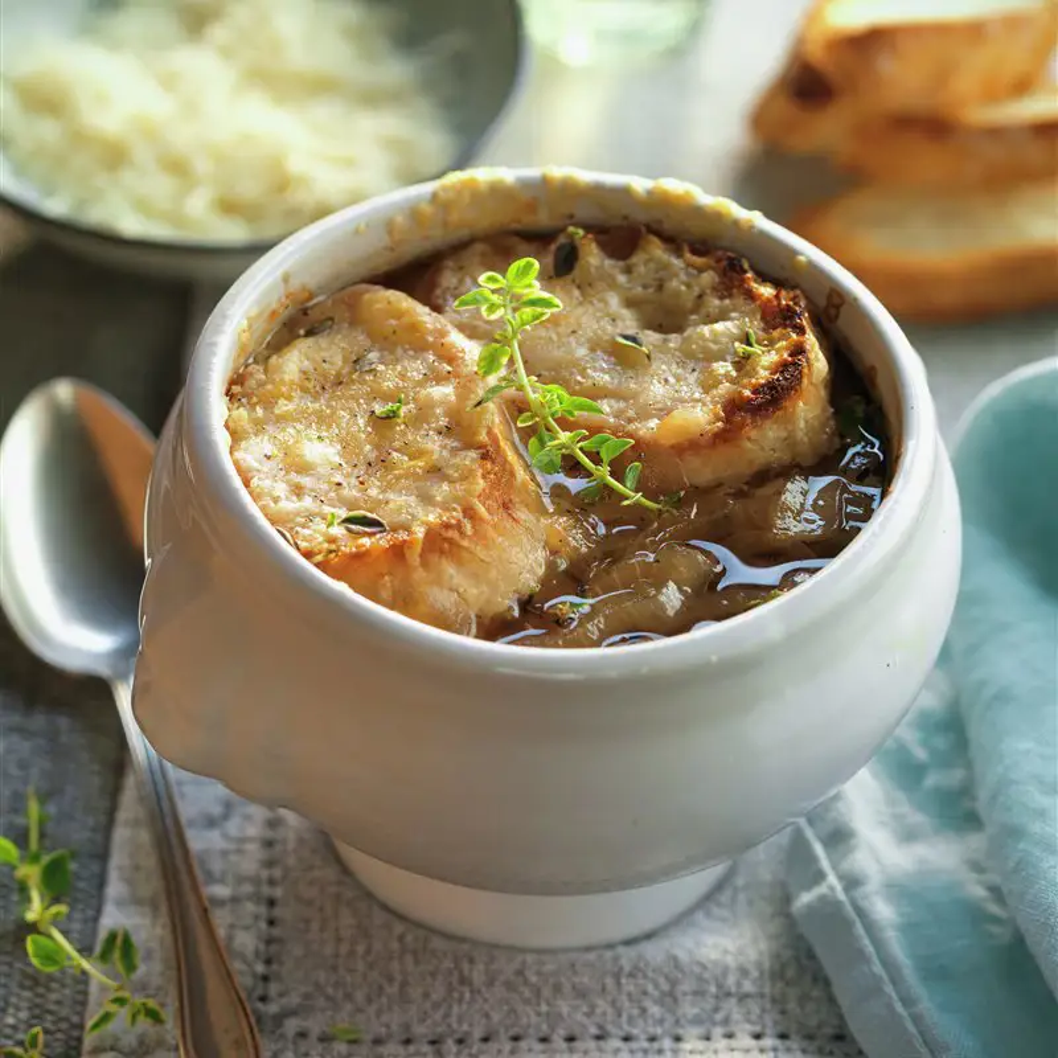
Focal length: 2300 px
**For a two-finger grasp, how wide is the white ceramic soup crock?
Options: 10 inches | 5 inches**
5 inches

**Is the soup bowl rim bigger than the toasted bread slice at (665, 352), or the other way around?
Options: the toasted bread slice | the soup bowl rim**
the soup bowl rim

**What's the span of the french onion soup along its longest direction?
Options: 14 inches | 10 inches | 6 inches | 4 inches**
4 inches

